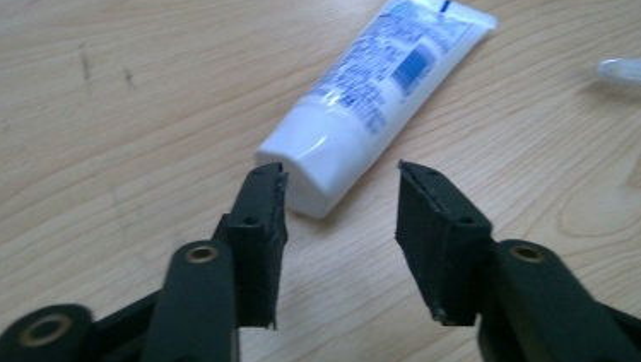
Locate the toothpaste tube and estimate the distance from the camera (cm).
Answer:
(378, 87), 14.9 cm

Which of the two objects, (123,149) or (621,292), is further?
(123,149)

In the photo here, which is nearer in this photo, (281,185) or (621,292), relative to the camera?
(281,185)

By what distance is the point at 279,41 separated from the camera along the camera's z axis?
20.9 centimetres

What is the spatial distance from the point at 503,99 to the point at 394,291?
4.55 inches

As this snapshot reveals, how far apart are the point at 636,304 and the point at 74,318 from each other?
183 mm

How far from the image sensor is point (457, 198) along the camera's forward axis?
0.083 meters

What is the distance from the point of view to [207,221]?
0.520 feet

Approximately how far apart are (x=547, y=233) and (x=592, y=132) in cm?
6.3

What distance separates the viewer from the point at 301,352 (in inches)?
5.34

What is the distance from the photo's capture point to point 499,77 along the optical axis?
0.652ft

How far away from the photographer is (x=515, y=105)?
7.49 inches

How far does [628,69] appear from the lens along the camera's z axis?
18.8 centimetres

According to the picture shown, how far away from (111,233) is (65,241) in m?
0.020

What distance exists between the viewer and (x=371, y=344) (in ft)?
0.451

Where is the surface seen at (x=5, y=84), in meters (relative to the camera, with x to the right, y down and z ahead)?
(-0.172, -0.053, 0.193)

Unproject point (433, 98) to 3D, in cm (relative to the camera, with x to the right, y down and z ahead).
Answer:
(5.8, -4.3, 19.2)

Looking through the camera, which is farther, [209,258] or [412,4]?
[412,4]
